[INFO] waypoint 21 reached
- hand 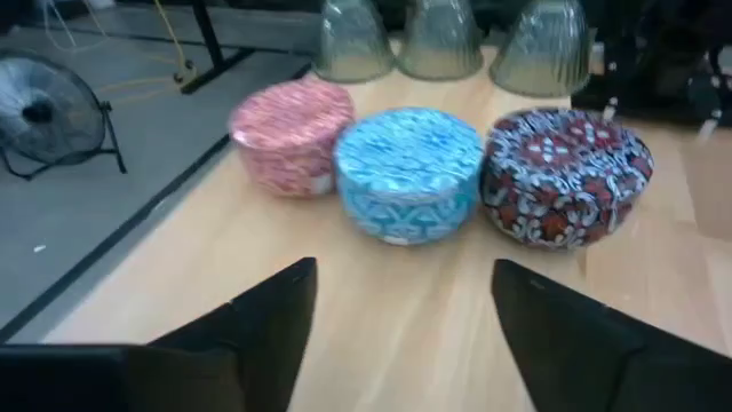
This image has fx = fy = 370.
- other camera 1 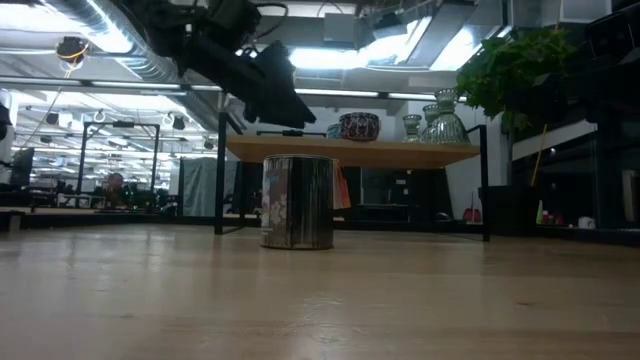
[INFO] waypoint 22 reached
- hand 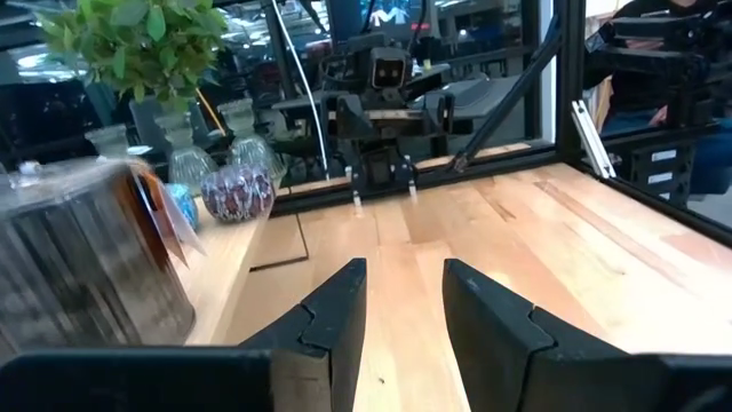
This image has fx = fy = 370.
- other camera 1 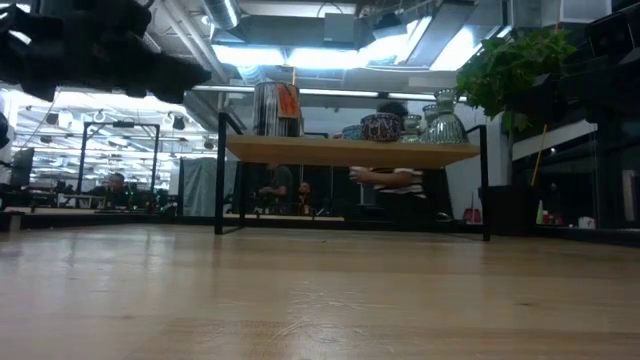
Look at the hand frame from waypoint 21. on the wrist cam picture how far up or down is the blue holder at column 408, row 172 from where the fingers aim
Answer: 1.9 cm up.
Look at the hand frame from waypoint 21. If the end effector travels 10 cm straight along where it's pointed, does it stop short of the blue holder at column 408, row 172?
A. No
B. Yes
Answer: A. No
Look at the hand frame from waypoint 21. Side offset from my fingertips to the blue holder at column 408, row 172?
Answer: 0.6 cm to the right.
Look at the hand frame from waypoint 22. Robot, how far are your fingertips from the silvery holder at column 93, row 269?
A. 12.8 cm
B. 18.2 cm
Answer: A. 12.8 cm
